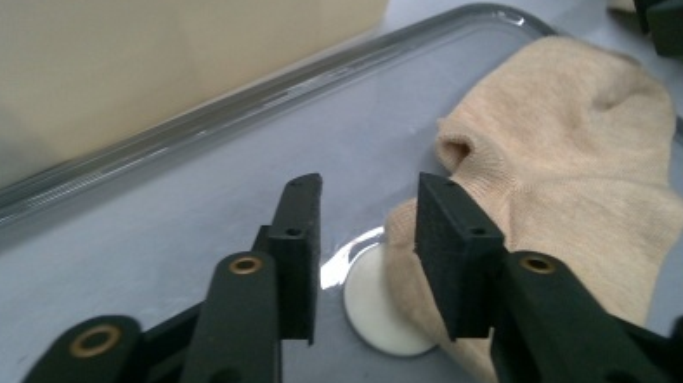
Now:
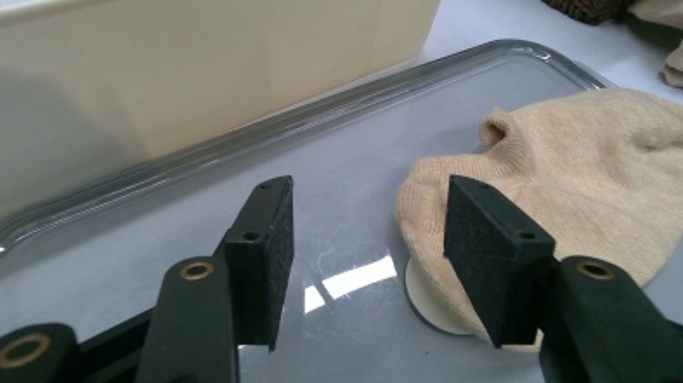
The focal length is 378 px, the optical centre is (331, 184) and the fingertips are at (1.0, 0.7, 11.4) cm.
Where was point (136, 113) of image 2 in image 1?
[27, 111]
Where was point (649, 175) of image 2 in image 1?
[615, 136]
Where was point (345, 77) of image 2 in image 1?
[294, 55]
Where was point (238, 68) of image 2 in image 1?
[152, 53]
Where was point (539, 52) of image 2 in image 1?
[513, 17]
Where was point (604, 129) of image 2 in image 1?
[563, 99]
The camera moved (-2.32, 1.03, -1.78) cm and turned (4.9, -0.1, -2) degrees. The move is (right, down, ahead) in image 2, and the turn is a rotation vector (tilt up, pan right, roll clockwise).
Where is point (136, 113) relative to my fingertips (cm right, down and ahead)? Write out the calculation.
Same point in image 1: (27, 111)
Lens distortion: small
With the camera's turn undone = (27, 111) rotated by (-4.9, 0.1, 2) degrees = (34, 134)
Shift in x = 34 - 136 = -102 px
Pixels from centre = 34 - 331 = -297 px
Depth = (focal length * move right - pixels from centre * move ahead) / shift = (378 * (-2.32) - (-297) * (-1.78)) / (-102) = (-876.96 - 528.66) / (-102) = -1405.62 / (-102) = 13.8 cm
Right of the camera = (x - centre x) * depth / focal length = (136 - 331) * 13.8 / 378 = -7.1 cm
Down from the camera = (y - centre y) * depth / focal length = (113 - 184) * 13.8 / 378 = -2.6 cm
Offset = (right, down, depth) - fingertips = (-7.1, -2.6, 13.8) - (1.0, 0.7, 11.4) = (-8.1, -3.3, 2.4) cm
Would the fingertips close on that exact spot? no
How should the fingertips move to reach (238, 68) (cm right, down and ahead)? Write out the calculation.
Same point in image 1: (152, 53)
Lens distortion: small
With the camera's turn undone = (152, 53) rotated by (-4.9, 0.1, 2) degrees = (161, 82)
Shift in x = 161 - 238 = -77 px
Pixels from centre = 161 - 331 = -170 px
Depth = (focal length * move right - pixels from centre * move ahead) / shift = (378 * (-2.32) - (-170) * (-1.78)) / (-77) = (-876.96 - 302.6) / (-77) = -1179.56 / (-77) = 15.3 cm
Right of the camera = (x - centre x) * depth / focal length = (238 - 331) * 15.3 / 378 = -3.8 cm
Down from the camera = (y - centre y) * depth / focal length = (68 - 184) * 15.3 / 378 = -4.7 cm
Offset = (right, down, depth) - fingertips = (-3.8, -4.7, 15.3) - (1.0, 0.7, 11.4) = (-4.8, -5.4, 3.9) cm
Would the fingertips close on that exact spot? no
